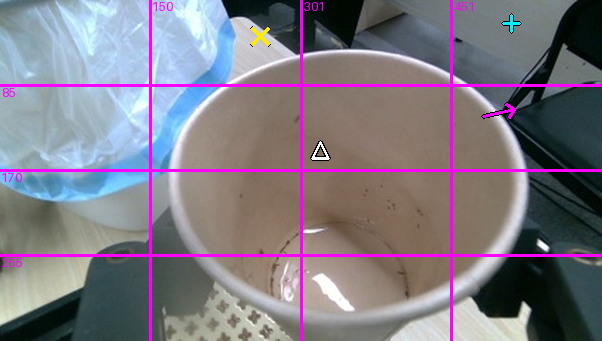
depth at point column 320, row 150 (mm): 129
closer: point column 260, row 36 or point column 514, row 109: point column 260, row 36
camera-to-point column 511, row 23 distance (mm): 1215
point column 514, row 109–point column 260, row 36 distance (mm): 713
